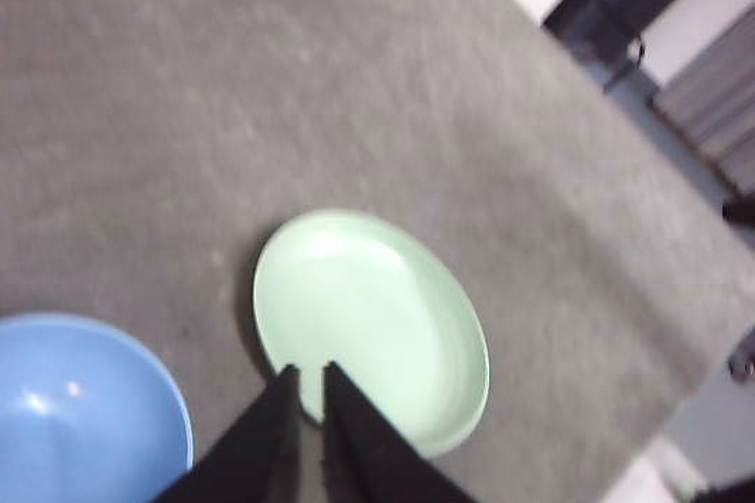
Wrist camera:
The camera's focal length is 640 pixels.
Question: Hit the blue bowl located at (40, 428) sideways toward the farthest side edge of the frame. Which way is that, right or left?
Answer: right

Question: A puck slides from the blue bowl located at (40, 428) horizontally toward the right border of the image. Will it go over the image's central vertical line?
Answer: yes

